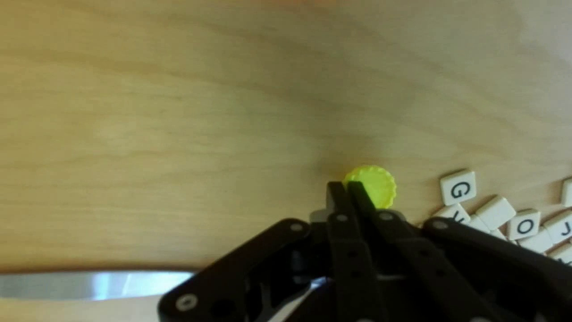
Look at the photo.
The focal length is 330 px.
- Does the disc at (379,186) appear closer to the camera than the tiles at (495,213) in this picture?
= yes
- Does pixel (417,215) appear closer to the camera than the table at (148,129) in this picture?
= no
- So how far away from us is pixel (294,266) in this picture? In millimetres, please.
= 121
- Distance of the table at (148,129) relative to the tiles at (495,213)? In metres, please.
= 0.204
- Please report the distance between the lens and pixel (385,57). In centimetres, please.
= 15.4
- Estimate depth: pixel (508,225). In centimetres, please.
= 20.7
